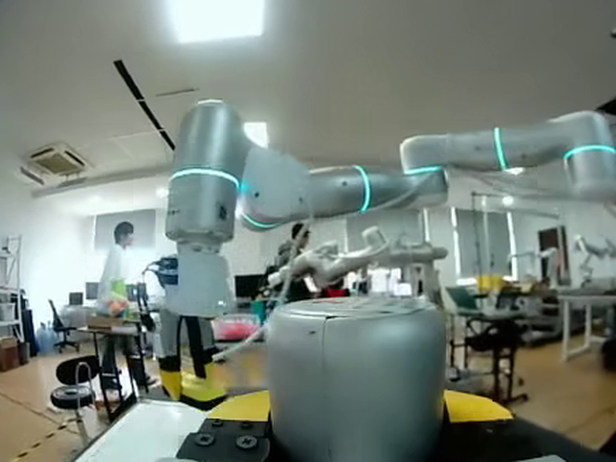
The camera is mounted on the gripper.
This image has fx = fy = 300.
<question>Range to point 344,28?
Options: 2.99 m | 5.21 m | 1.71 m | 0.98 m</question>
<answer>1.71 m</answer>
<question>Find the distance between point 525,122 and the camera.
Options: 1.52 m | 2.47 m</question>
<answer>2.47 m</answer>
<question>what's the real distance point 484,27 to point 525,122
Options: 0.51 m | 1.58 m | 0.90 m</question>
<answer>1.58 m</answer>
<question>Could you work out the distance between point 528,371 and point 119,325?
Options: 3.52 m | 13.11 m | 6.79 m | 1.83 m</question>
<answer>3.52 m</answer>
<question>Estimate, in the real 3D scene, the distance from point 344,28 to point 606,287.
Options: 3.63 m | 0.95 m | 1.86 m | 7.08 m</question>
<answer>3.63 m</answer>
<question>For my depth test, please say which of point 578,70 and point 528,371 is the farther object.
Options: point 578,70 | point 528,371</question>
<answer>point 528,371</answer>
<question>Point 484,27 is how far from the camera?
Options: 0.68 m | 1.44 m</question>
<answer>1.44 m</answer>
